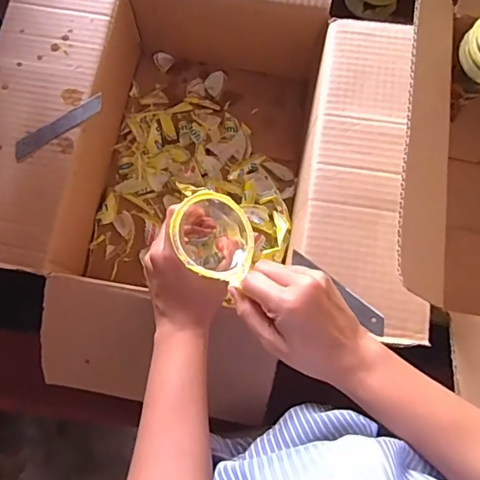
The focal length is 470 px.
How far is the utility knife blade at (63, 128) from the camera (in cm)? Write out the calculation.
Edge pixels: (14, 153), (101, 100)
Actual size ~ 10.4 cm
Size in pixels = sqrt((101 - 14)**2 + (153 - 100)**2) = 102 px
Distance from the camera = focal length * actual size / size in pixels = 470 * 10.4 / 102 = 47.9 cm
